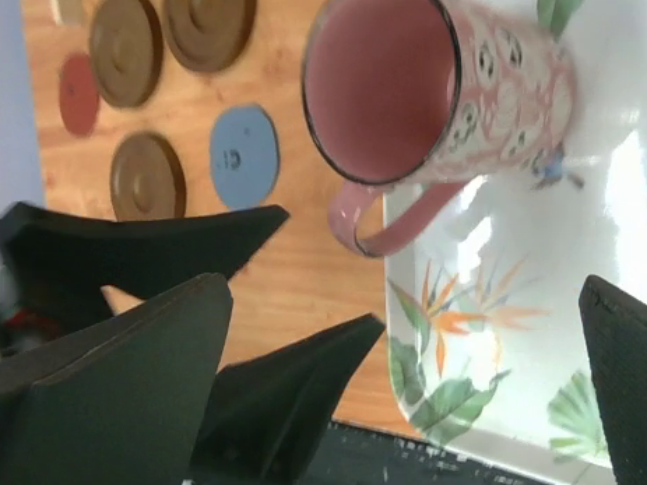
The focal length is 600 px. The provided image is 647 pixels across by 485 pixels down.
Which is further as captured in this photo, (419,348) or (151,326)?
(419,348)

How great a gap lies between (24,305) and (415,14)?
19.0 centimetres

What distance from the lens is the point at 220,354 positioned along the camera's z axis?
0.153 m

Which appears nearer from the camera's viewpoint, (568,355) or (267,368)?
(267,368)

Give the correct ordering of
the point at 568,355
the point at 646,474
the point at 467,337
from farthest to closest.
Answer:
1. the point at 467,337
2. the point at 568,355
3. the point at 646,474

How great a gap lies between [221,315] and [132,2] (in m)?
0.496

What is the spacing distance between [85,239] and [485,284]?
215 millimetres

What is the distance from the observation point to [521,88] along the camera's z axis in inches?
9.84

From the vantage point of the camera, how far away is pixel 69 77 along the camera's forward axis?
0.677 meters

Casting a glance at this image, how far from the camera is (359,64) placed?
0.273 meters

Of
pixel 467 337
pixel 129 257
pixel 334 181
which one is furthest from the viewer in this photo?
pixel 334 181

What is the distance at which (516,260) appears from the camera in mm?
337

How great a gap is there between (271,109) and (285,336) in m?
0.179

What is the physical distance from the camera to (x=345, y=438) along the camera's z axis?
463 mm

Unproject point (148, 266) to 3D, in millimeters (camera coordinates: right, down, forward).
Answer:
(-79, 10, 295)

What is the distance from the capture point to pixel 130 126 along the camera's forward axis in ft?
1.997

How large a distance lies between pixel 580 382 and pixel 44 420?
29.8 cm

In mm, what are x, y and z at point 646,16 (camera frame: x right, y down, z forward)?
(157, -111, 268)

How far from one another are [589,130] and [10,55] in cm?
71.4

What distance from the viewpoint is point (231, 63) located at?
0.492m

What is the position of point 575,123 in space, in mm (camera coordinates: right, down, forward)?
(134, -63, 301)

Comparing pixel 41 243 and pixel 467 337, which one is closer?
pixel 41 243

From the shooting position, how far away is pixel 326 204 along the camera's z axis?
0.445 metres
